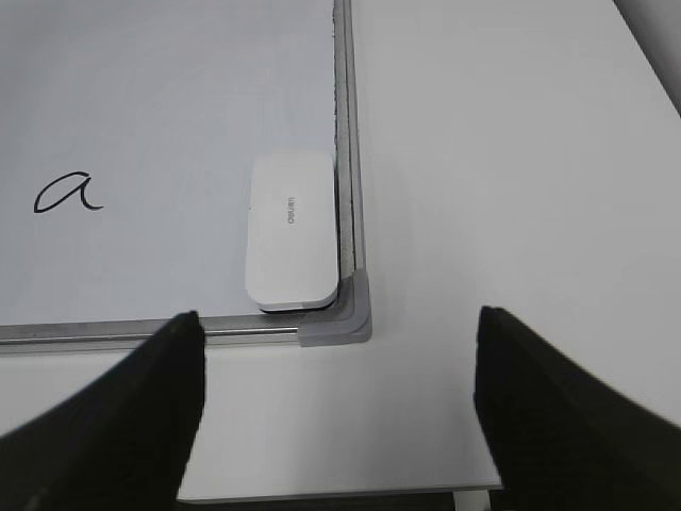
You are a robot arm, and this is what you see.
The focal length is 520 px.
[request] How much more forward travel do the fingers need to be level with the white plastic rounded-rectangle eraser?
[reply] 210 millimeters ahead.
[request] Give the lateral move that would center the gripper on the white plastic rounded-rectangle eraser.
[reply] 27 millimeters to the left, approximately.
